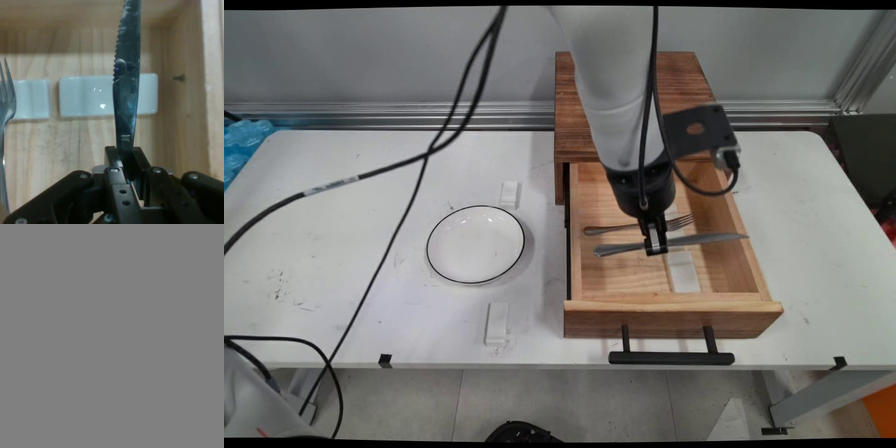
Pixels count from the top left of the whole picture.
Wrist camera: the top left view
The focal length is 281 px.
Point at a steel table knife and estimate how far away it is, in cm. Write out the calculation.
Position in the image: (127, 89)
Opposite edges: (113, 78), (139, 79)
Apparent span = sqrt((139 - 113)**2 + (79 - 78)**2) = 26 px
Actual span ~ 1.6 cm
Distance from the camera = focal length * actual span / apparent span = 281 * 1.6 / 26 = 17.3 cm
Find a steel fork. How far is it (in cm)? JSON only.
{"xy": [2, 117], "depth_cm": 30.6}
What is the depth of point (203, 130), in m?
0.232
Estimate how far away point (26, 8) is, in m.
0.285
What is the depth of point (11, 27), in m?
0.333
